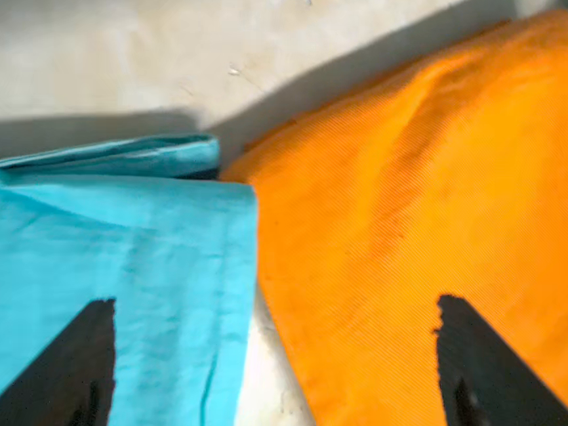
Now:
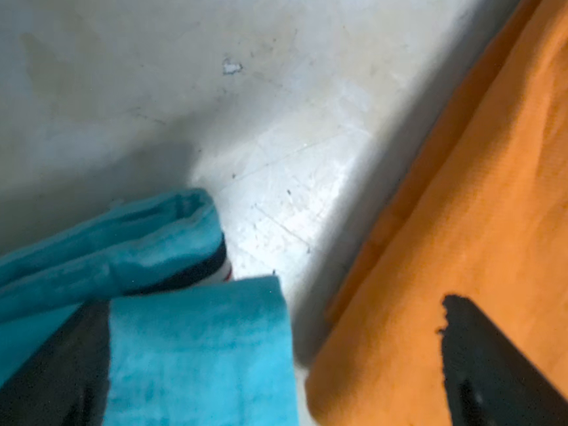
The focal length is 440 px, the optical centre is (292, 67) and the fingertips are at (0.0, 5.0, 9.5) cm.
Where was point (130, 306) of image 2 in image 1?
[170, 181]
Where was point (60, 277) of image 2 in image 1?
[133, 158]
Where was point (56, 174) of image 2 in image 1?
[134, 108]
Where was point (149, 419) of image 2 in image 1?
[173, 243]
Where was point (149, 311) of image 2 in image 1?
[180, 185]
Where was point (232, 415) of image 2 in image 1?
[219, 250]
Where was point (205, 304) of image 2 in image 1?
[212, 187]
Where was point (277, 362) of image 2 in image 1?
[247, 227]
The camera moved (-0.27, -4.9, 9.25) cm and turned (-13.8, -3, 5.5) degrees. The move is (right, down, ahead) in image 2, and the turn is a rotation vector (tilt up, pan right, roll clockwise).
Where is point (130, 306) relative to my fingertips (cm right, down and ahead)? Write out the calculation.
Match in image 1: (170, 181)
Lens distortion: small
Corrected for the turn = (170, 181) rotated by (13.8, 3, -5.5) degrees = (204, 81)
Disparity in y = 81 − 306 = -225 px
Pixels from centre = 81 − 67 = 14 px
Depth = (focal length × move down − pixels from centre × move ahead) ÷ disparity = (440 × (-4.9) − 14 × 9.25) ÷ (-225) = (-2156 − 129.5) ÷ (-225) = -2285.5 ÷ (-225) = 10.2 cm
Right of the camera ≈ -3.7 cm
Down from the camera ≈ 5.2 cm
Offset = (right, down, depth) − fingertips = (-3.7, 5.2, 10.2) − (0.0, 5.0, 9.5) = (-3.7, 0.2, 0.7) cm
Between the fingers? maybe
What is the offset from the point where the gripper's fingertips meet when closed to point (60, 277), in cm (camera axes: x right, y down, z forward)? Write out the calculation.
Match in image 1: (133, 158)
Lens distortion: small
Corrected for the turn = (133, 158) rotated by (13.8, 3, -5.5) degrees = (166, 63)
Disparity in y = 63 − 277 = -214 px
Pixels from centre = 63 − 67 = -4 px
Depth = (focal length × move down − pixels from centre × move ahead) ÷ disparity = (440 × (-4.9) − (-4) × 9.25) ÷ (-214) = (-2156 − (-37)) ÷ (-214) = -2119 ÷ (-214) = 9.9 cm
Right of the camera ≈ -5.2 cm
Down from the camera ≈ 4.4 cm
Offset = (right, down, depth) − fingertips = (-5.2, 4.4, 9.9) − (0.0, 5.0, 9.5) = (-5.2, -0.6, 0.4) cm
Between the fingers? no
